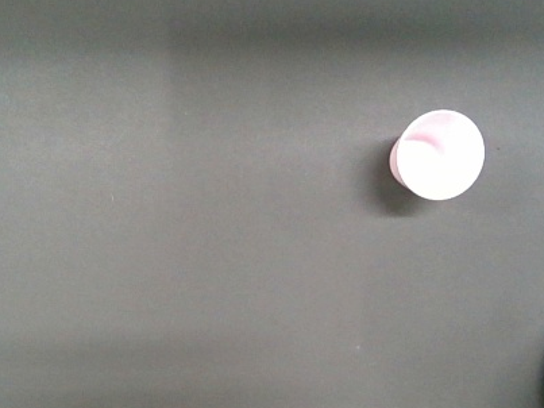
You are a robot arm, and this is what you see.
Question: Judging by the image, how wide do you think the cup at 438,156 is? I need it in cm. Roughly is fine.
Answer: 8 cm.

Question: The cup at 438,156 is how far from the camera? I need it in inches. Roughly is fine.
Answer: 19 in.

